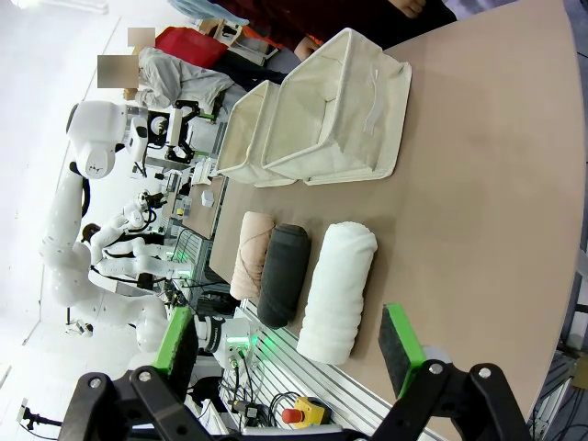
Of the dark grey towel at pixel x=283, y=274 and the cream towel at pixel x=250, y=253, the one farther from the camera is the cream towel.
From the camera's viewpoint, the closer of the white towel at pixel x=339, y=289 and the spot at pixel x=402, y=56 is the white towel at pixel x=339, y=289.
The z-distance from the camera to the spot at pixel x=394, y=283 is 46.2cm.
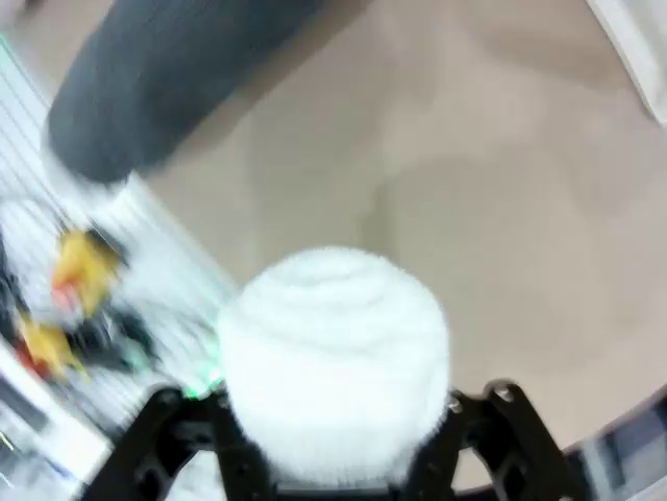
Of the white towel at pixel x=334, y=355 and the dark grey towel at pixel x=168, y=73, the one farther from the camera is the dark grey towel.
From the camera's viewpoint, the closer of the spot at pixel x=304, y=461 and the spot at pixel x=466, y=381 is the spot at pixel x=304, y=461.
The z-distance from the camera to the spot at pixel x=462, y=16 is 17.0cm.
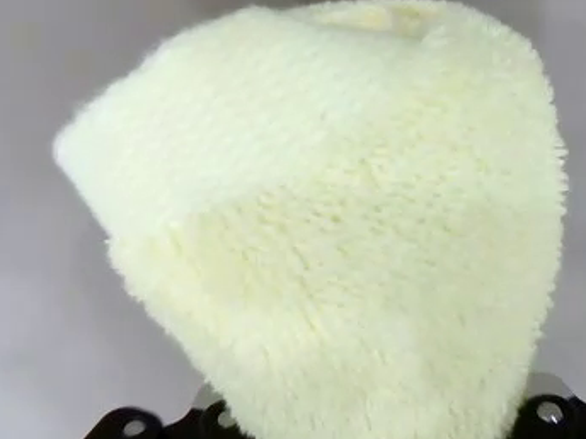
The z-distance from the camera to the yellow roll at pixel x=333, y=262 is 9.2cm.
